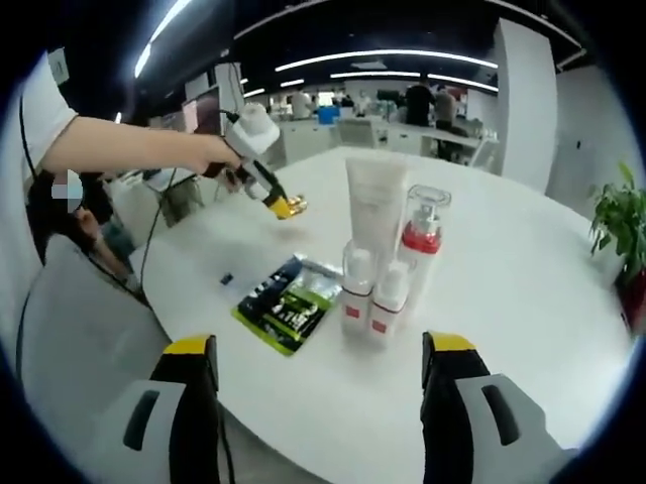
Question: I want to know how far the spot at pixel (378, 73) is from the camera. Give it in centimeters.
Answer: Approximately 357.0 centimeters

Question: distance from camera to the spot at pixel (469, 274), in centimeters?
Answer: Approximately 29.7 centimeters

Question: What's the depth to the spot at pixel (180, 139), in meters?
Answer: Approximately 0.238 meters

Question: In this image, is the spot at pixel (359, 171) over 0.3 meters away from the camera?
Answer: No

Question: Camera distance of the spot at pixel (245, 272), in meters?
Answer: Approximately 0.349 meters

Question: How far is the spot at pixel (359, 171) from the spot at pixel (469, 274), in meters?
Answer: Approximately 0.273 meters

